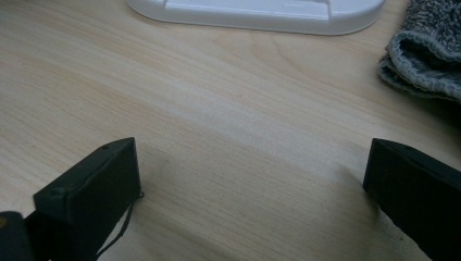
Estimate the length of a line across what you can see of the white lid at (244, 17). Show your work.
True size ≈ 13.4 cm
Edges: (150, 17), (377, 17)
Apparent size = 377 - 150 = 227 px
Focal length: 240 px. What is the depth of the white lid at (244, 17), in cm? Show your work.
Depth = focal length · true size / apparent size = 240 · 13.4 / 227 = 14.2 cm
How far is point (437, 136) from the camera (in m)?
0.108
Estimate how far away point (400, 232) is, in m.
0.089
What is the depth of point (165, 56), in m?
0.130
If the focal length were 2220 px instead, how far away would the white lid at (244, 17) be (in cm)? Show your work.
Depth = focal length · true size / apparent size = 2220 · 13.4 / 227 = 131.0 cm
